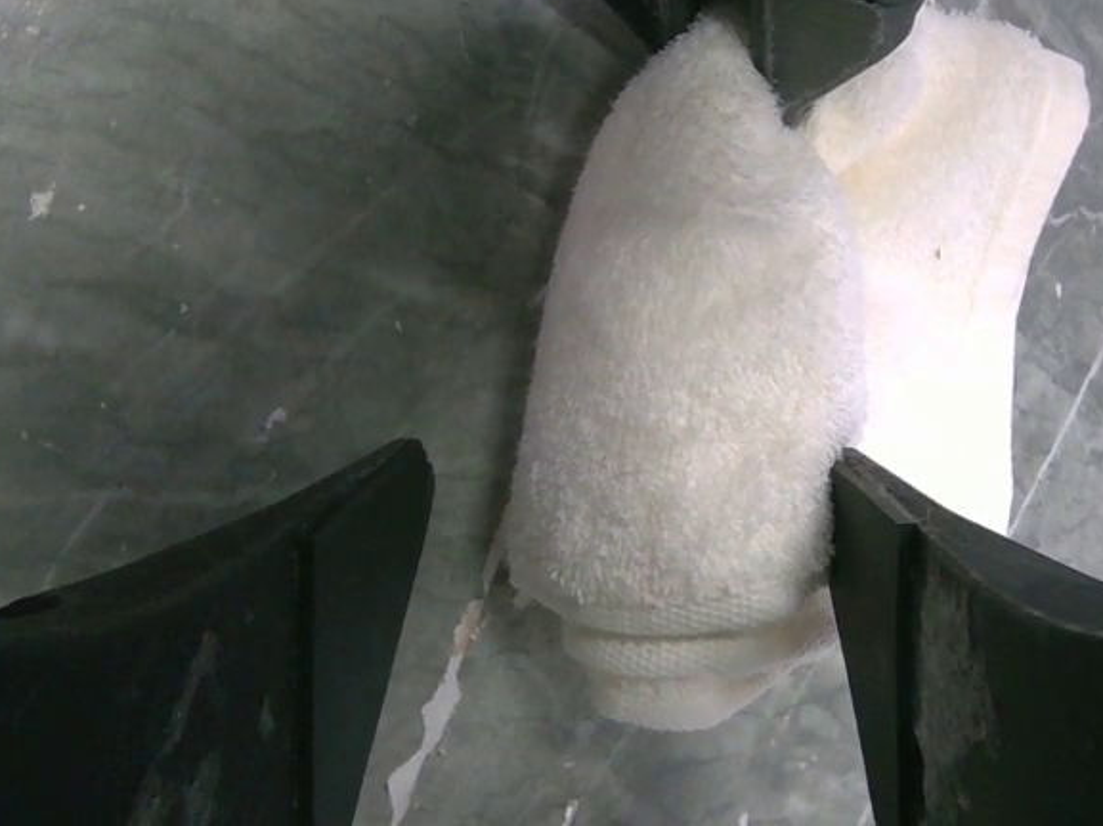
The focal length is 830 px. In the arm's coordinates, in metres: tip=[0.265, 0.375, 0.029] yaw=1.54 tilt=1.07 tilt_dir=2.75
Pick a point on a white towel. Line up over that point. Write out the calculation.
White towel: pixel (712, 371)
Spot straight below the gripper: (619, 467)
Gap right in the image ~ 0.004 m
Gap up in the image ~ 0.015 m
Image right, in the arm's axes = (cos(yaw), sin(yaw)) = (cos(1.54), sin(1.54)) = (0.031, 1.000)
Image up, in the arm's axes = (-sin(yaw), cos(yaw)) = (-1.000, 0.031)
Move = gap right * image right + gap up * image up = 0.004 * (0.031, 1.000) + 0.015 * (-1.000, 0.031) = (-0.015, 0.004) m
Goal = tip + move = (0.265, 0.375) + (-0.015, 0.004) = (0.250, 0.379) m
Length of the move = sqrt((-0.015)**2 + 0.004**2) = 0.016 m
Lined up before the move (within 0.02 m)? 0.016 < 0.02, so yes
